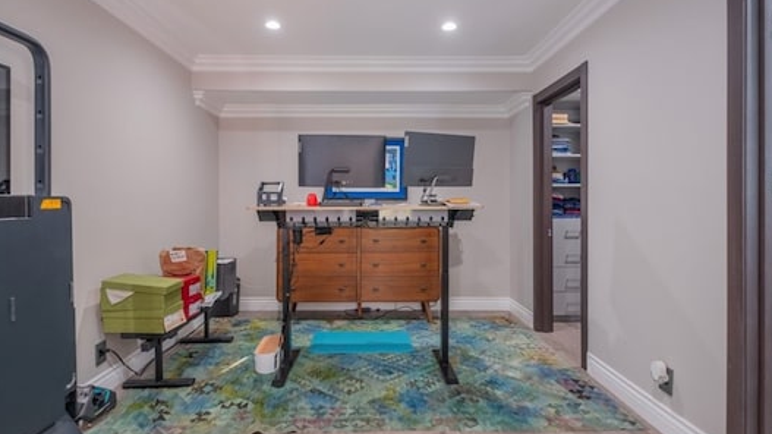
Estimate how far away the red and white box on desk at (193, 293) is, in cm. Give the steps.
Edges: (191, 275), (193, 316)
Real size ~ 30.8 cm
Apparent size = sqrt((193 - 191)**2 + (316 - 275)**2) = 41 px
Focal length ~ 360 px
Distance from the camera = focal length * real size / apparent size = 360 * 30.8 / 41 = 270.4 cm
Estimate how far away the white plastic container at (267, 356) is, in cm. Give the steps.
Edges: (269, 334), (266, 374)
Real size ~ 29.4 cm
Apparent size = sqrt((269 - 266)**2 + (374 - 334)**2) = 40 px
Distance from the camera = focal length * real size / apparent size = 360 * 29.4 / 40 = 264.6 cm
